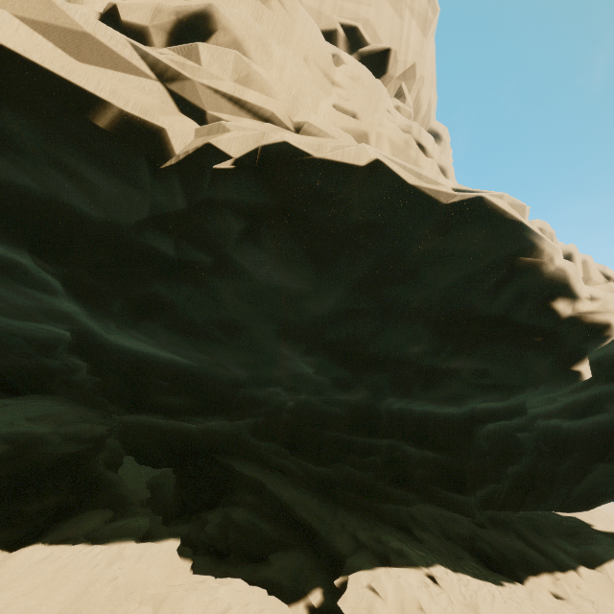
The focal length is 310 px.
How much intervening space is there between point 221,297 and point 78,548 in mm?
5020

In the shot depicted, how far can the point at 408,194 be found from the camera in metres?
4.61

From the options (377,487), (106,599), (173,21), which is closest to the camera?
(106,599)

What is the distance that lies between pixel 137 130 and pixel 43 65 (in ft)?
3.65

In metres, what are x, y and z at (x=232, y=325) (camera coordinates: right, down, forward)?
(-1.63, 0.41, 6.73)

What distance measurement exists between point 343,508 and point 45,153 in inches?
532

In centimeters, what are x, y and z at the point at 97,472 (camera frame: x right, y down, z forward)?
(-515, 407, 754)

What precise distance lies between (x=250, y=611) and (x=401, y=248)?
5814 mm

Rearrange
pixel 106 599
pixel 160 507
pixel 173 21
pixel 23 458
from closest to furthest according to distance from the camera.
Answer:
1. pixel 106 599
2. pixel 173 21
3. pixel 23 458
4. pixel 160 507

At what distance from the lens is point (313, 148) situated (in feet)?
13.6

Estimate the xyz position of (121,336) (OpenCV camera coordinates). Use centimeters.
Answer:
(-441, 69, 729)

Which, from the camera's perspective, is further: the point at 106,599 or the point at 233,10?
the point at 233,10

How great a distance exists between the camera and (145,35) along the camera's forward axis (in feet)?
17.7

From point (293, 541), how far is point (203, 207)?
10.2 m

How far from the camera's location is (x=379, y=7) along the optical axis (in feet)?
55.0

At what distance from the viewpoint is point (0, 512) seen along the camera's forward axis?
573 centimetres

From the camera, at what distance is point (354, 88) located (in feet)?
30.6

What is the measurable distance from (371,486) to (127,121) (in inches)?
513

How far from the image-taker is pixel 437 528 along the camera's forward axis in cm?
1262

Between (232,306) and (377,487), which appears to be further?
(377,487)

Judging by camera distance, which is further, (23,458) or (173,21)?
(23,458)

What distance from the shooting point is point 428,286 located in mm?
5887

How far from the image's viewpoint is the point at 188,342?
705 centimetres
